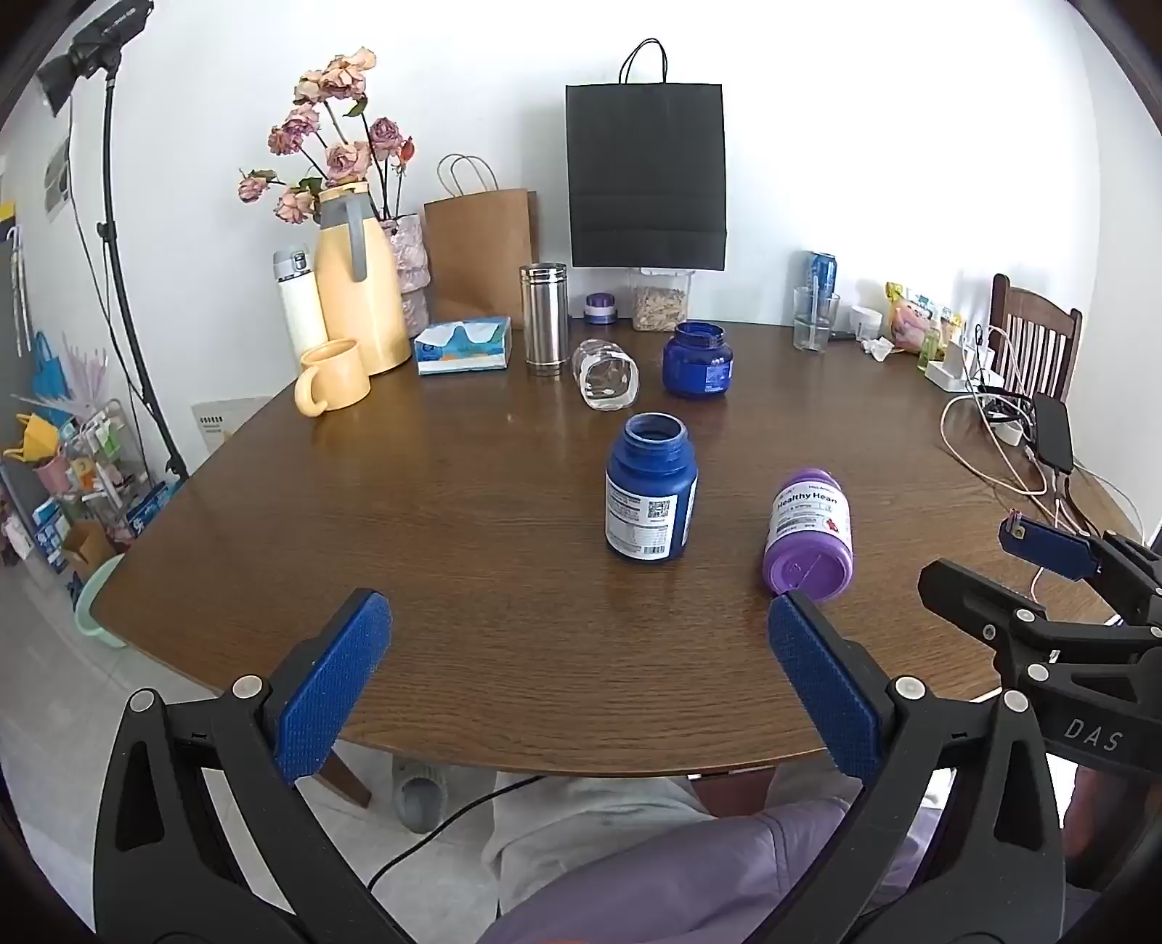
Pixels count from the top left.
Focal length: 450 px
the blue bottle near column 651, row 473 real width = 5.9 cm.
real distance the purple bottle near column 808, row 539 to the yellow mug near column 332, row 368 = 56.5 cm.
the blue bottle near column 651, row 473 measured length = 10.3 cm.
distance between the tissue box near column 478, row 342 and the blue bottle near column 651, row 473 = 38.6 cm.
the purple bottle near column 808, row 539/the tissue box near column 478, row 342 farther from lens = The tissue box.
